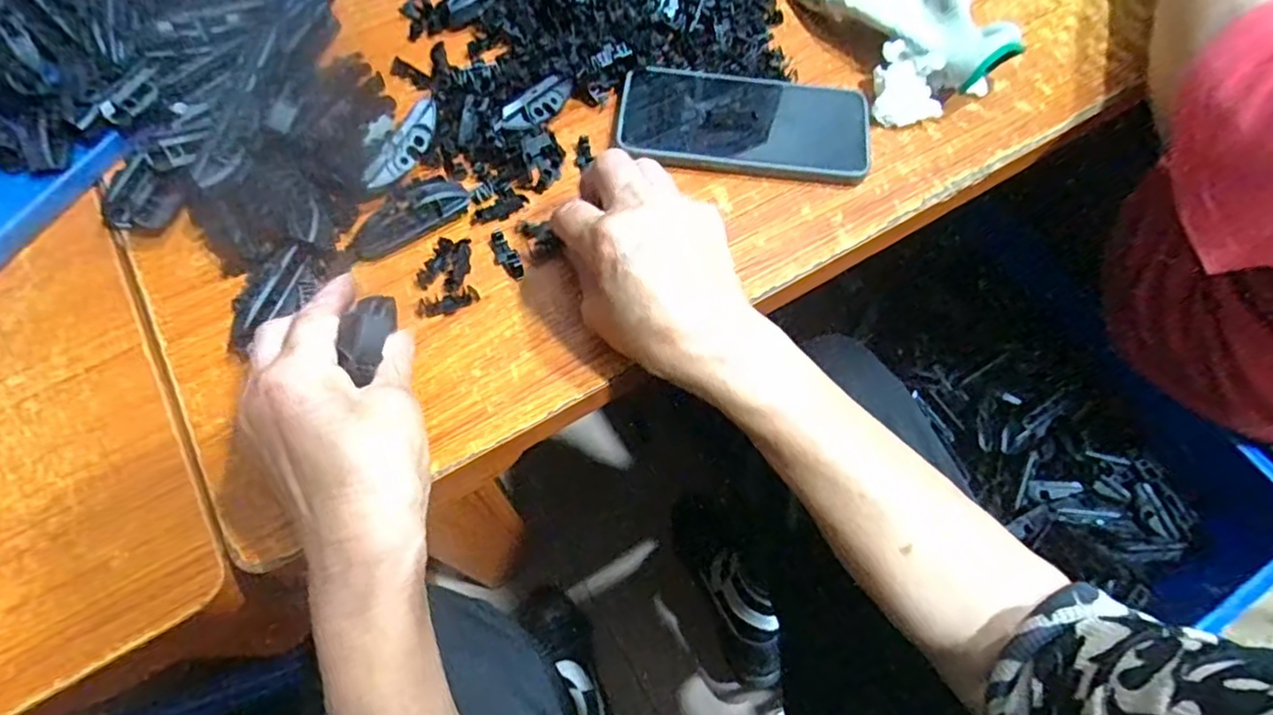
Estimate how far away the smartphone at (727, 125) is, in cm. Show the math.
Edges: (618, 110), (869, 139)
Physical size across the view ≈ 16.7 cm
Size in the image = √((869 − 618)² + (139 − 110)²) = 253 px
Focal length ≈ 640 px
Depth = focal length × physical size ÷ size in the image = 640 × 16.7 ÷ 253 = 42.2 cm
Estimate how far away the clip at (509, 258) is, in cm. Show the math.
Edges: (490, 235), (522, 277)
Physical size across the view ≈ 3.2 cm
Size in the image = √((522 − 490)² + (277 − 235)²) = 53 px
Depth = focal length × physical size ÷ size in the image = 640 × 3.2 ÷ 53 = 38.6 cm
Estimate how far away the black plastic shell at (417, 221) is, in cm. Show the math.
Edges: (351, 247), (465, 187)
Physical size across the view ≈ 7.8 cm
Size in the image = √((465 − 351)² + (247 − 187)²) = 129 px
Depth = focal length × physical size ÷ size in the image = 640 × 7.8 ÷ 129 = 38.7 cm
